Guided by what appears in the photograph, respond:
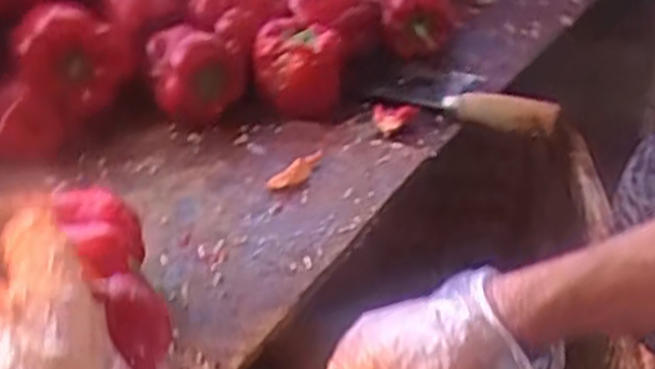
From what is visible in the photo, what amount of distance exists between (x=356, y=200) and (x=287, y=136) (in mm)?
114

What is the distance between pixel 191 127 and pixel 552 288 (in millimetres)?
377

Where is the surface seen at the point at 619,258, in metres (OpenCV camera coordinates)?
(0.156, 0.040, 0.475)

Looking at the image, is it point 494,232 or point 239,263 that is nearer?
point 239,263

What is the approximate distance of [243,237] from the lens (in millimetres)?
621

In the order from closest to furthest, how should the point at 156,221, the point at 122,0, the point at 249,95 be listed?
the point at 156,221
the point at 122,0
the point at 249,95

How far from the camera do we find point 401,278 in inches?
36.38

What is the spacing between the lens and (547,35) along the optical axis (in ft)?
3.08

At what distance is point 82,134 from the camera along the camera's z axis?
28.45 inches

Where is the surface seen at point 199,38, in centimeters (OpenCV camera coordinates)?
(-11.0, -12.6, 75.7)

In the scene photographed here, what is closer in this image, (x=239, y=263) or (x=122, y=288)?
(x=122, y=288)

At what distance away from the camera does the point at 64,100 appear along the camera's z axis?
677mm

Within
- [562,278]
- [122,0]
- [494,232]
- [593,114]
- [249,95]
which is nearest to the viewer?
[562,278]

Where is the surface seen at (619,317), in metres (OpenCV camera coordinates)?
(0.157, 0.071, 0.475)

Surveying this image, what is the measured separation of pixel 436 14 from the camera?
906 mm

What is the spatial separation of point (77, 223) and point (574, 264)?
0.29 m

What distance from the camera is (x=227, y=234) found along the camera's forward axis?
62.4 centimetres

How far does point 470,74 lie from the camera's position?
0.85 m

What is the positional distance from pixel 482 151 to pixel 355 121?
18.5cm

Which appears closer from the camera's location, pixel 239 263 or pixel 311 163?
pixel 239 263

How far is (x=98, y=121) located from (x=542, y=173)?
0.48m

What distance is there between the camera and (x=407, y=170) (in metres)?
0.69

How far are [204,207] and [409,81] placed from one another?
0.27 meters
